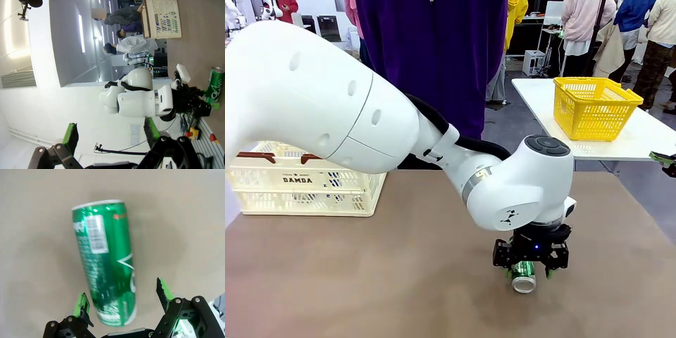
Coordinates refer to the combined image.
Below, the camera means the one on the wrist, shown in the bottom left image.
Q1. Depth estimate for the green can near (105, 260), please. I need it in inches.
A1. Somewhere near 4.3 inches.

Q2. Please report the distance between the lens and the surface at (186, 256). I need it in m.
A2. About 0.168 meters from the camera.

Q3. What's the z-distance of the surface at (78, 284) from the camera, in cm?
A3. Roughly 16.5 centimeters.

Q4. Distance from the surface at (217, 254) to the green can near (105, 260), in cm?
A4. About 20.4 centimeters apart.

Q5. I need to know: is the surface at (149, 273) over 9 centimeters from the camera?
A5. Yep.

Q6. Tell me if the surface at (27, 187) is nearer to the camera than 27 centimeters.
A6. Yep.

